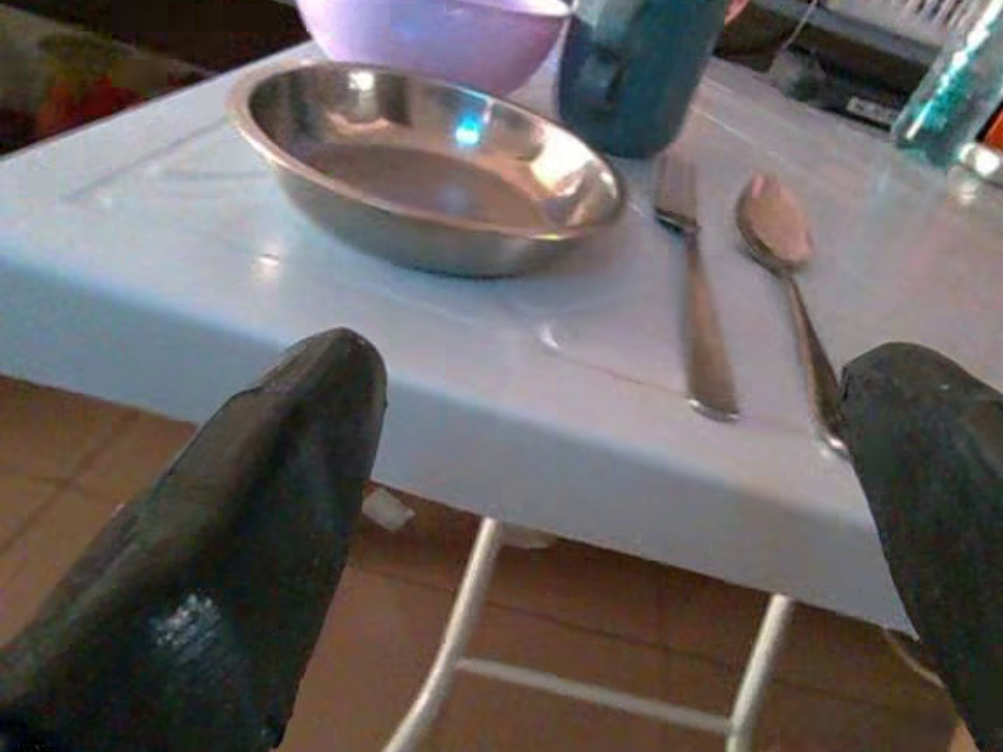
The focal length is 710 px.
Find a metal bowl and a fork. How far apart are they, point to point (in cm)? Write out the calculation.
Metal bowl: at (439, 176), depth ≈ 27.9 cm
Fork: at (674, 194), depth ≈ 34.4 cm
Difference across the image ≈ 10.4 cm
Depth difference = 34.4 - 27.9 = 6.5 cm
Distance = √(difference across the image² + depth difference²) = √(10.4² + 6.5²) = 12.3 cm
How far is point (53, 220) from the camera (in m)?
0.189
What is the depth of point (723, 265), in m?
0.301
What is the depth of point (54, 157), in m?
0.218
